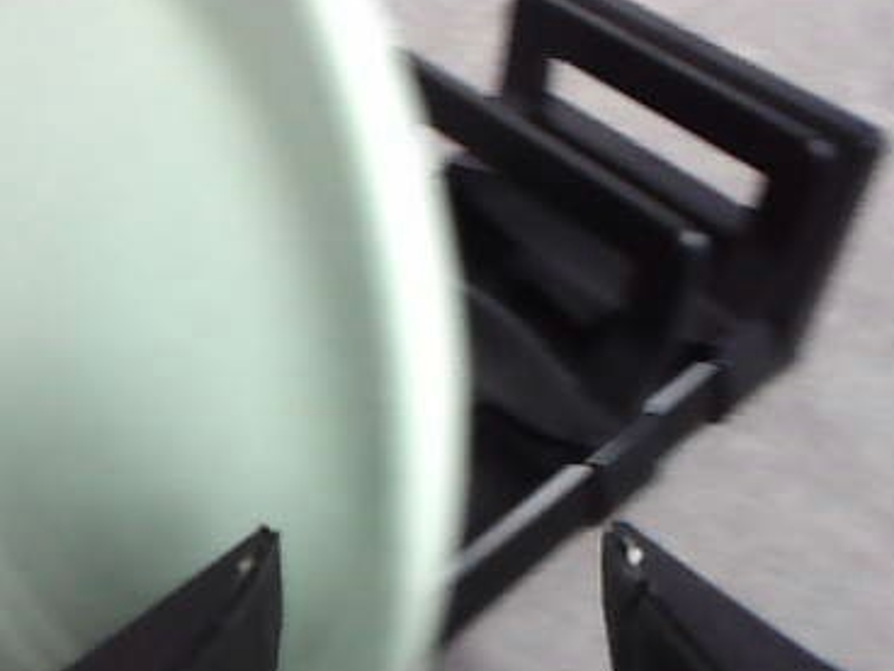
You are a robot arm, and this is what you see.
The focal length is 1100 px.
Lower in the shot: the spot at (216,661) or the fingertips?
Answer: The spot at (216,661).
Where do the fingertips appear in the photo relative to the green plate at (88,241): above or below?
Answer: Below.
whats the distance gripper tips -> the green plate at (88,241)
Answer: 8.8 cm.
